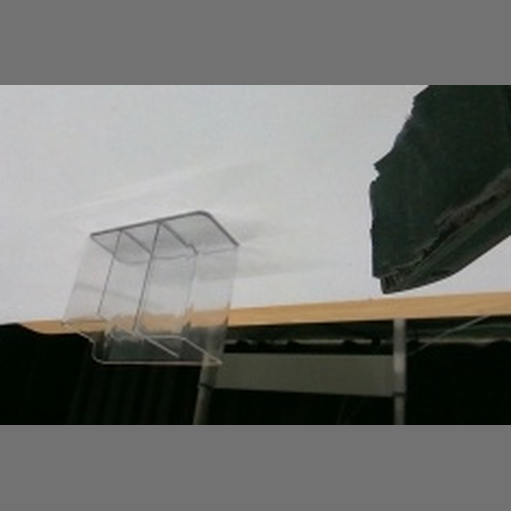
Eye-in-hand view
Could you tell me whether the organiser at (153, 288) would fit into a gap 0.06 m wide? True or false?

False.

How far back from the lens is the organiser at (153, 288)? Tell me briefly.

Roughly 0.350 m.

